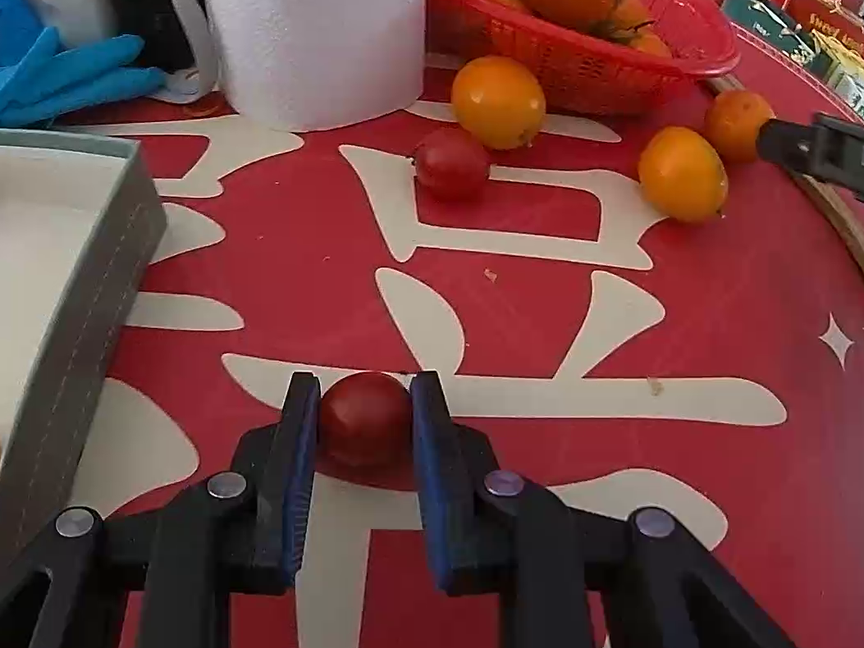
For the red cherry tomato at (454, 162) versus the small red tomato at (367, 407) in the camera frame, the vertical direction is up.
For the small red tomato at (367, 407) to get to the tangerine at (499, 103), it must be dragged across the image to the right.
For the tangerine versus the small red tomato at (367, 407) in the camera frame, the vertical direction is up.
